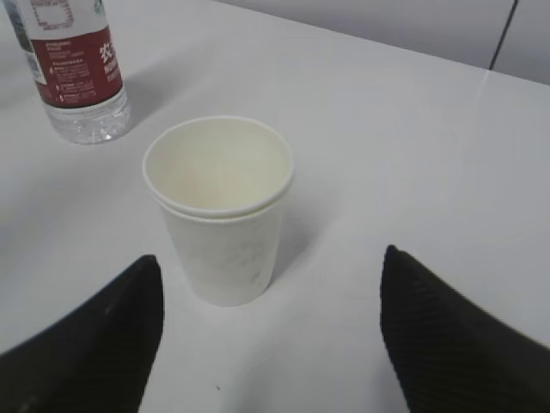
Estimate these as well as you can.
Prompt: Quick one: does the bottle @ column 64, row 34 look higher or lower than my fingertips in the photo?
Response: higher

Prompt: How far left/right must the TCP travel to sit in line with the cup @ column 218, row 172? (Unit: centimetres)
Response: left by 2.9 cm

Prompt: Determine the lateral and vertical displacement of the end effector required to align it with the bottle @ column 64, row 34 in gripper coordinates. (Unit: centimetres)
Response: left by 14.0 cm, up by 5.0 cm

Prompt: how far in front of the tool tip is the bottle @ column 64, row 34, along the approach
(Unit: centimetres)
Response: approx. 21.7 cm

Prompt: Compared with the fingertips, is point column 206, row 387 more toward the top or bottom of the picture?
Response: bottom

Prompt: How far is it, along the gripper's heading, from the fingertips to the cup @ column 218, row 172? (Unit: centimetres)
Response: approx. 12.4 cm

